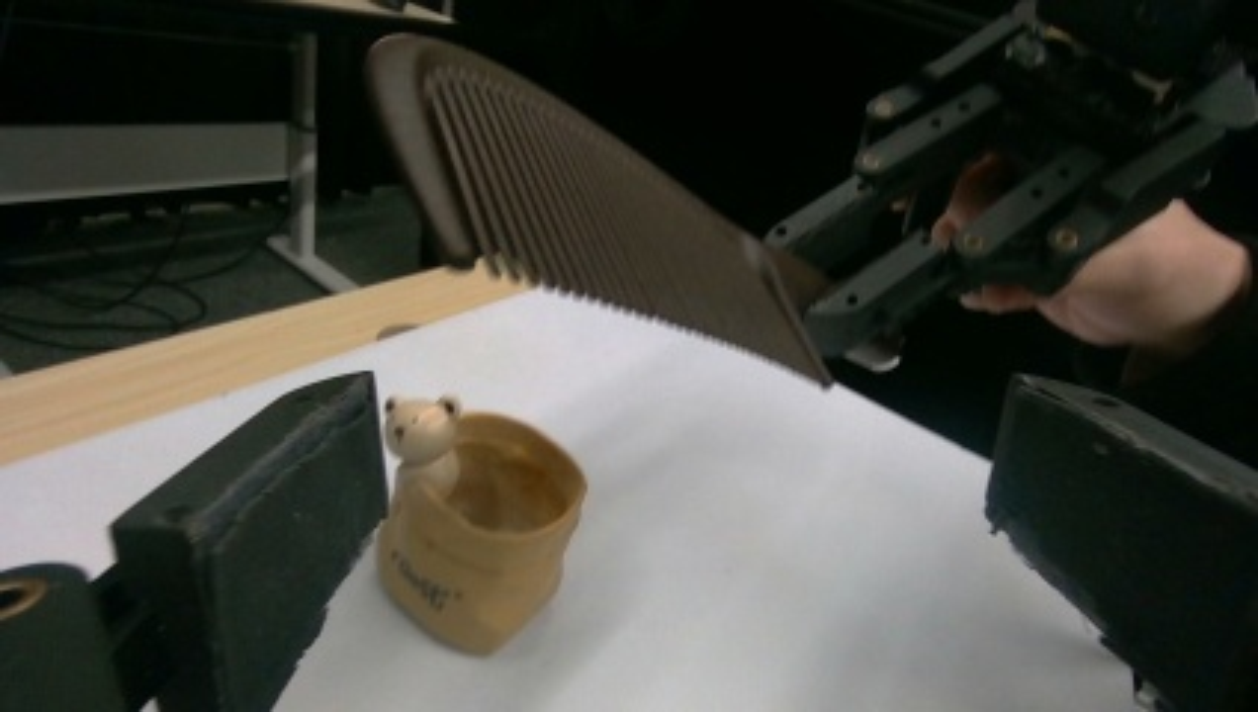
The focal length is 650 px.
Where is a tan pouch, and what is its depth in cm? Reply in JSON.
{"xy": [470, 544], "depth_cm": 24.4}
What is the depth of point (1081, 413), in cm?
7.7
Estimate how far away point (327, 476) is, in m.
0.075
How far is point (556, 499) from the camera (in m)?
0.294
